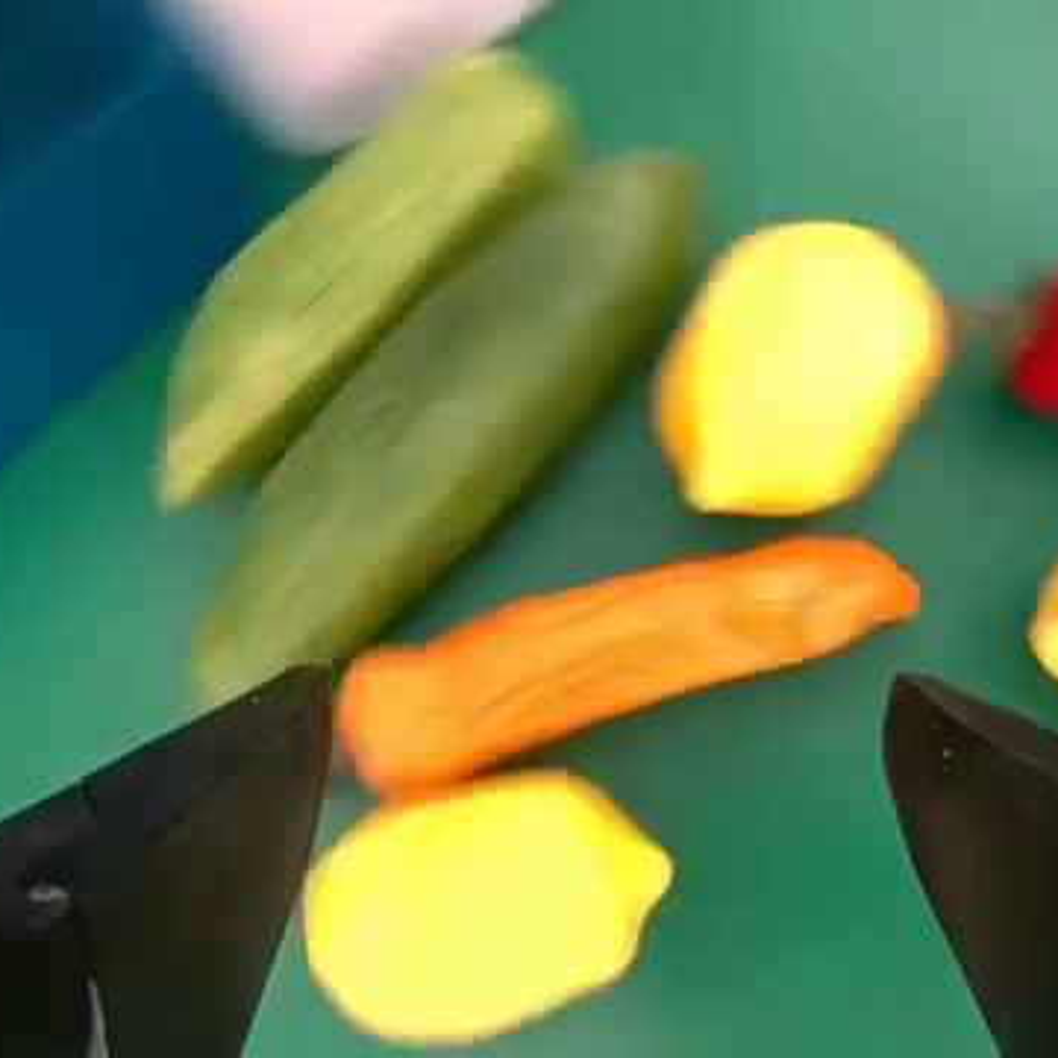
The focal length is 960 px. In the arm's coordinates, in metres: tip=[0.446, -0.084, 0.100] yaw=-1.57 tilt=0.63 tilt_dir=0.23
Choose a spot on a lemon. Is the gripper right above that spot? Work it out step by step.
Lemon: at (480, 894)
Where the gripper would land: (655, 744)
Error right in the image ≈ -0.029 m
Error up in the image ≈ -0.027 m
Image right, in the arm's axes = (cos(yaw), sin(yaw)) = (cos(-1.57), sin(-1.57)) = (0.001, -1.000)
Image up, in the arm's axes = (-sin(yaw), cos(yaw)) = (1.000, 0.001)
Move = error right × image right + error up × image up = -0.029 × (0.001, -1.000) + (-0.027) × (1.000, 0.001) = (-0.027, 0.029) m
Goal = tip + move = (0.446, -0.084) + (-0.027, 0.029) = (0.419, -0.055) m
Distance to move = √((-0.027)² + 0.029²) = 0.040 m
Lined up (within 0.02 m)? 0.040 ≥ 0.02, so no
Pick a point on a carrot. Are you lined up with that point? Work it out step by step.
Carrot: at (609, 662)
Where the gripper would land: (655, 744)
Error right in the image ≈ -0.007 m
Error up in the image ≈ 0.014 m
Image right, in the arm's axes = (cos(yaw), sin(yaw)) = (cos(-1.57), sin(-1.57)) = (0.001, -1.000)
Image up, in the arm's axes = (-sin(yaw), cos(yaw)) = (1.000, 0.001)
Move = error right × image right + error up × image up = -0.007 × (0.001, -1.000) + 0.014 × (1.000, 0.001) = (0.014, 0.007) m
Goal = tip + move = (0.446, -0.084) + (0.014, 0.007) = (0.460, -0.077) m
Distance to move = √(0.014² + 0.007²) = 0.016 m
Lined up (within 0.02 m)? 0.016 < 0.02, so yes
